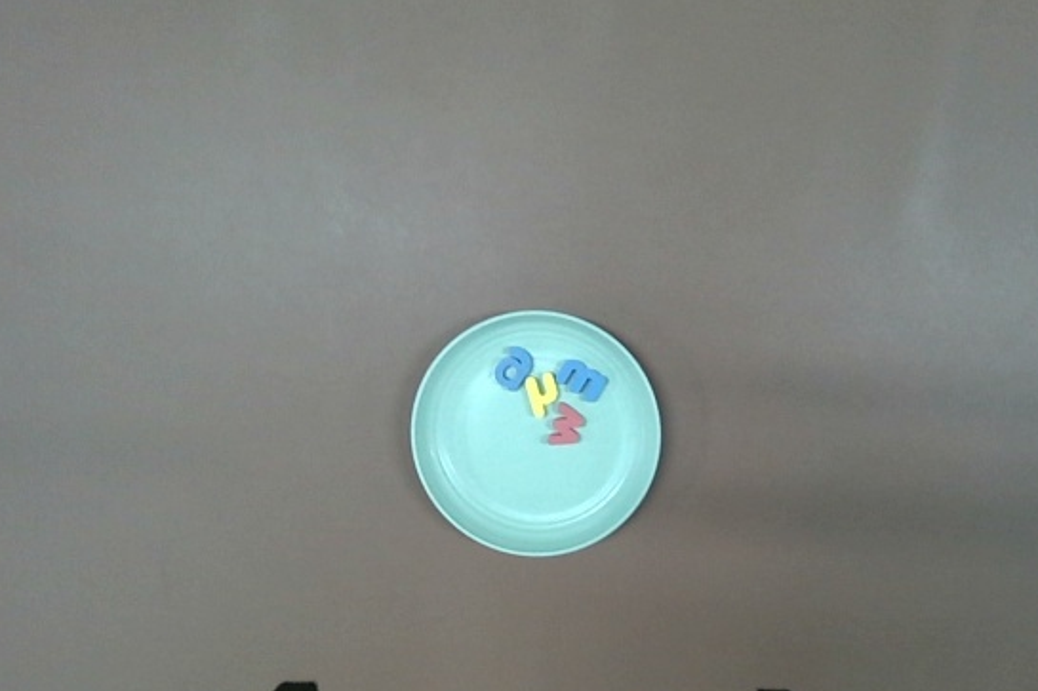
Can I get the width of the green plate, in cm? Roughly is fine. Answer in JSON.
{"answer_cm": 20}
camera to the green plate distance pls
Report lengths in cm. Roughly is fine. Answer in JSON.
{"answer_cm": 62}
